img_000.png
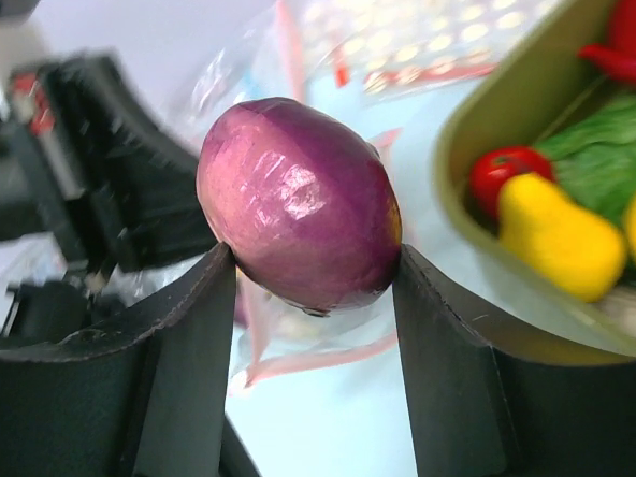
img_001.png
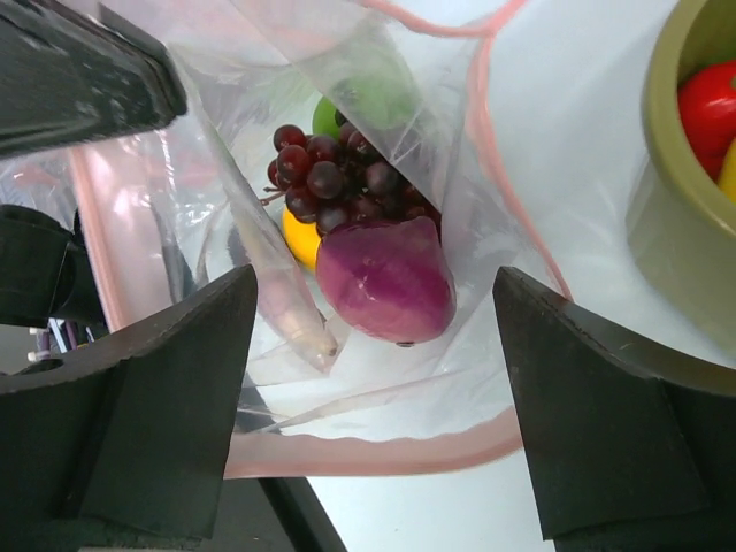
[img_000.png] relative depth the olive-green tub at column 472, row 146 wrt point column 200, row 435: 193 millimetres
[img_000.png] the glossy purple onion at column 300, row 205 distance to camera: 131 millimetres
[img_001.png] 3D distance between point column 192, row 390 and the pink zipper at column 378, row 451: 265 millimetres
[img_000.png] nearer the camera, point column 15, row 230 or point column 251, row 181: Point column 251, row 181
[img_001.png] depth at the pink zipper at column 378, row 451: 328 millimetres
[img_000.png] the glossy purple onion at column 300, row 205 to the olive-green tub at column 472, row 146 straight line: 211 millimetres
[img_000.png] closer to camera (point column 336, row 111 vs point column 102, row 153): Point column 102, row 153
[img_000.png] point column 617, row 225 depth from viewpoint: 281 millimetres
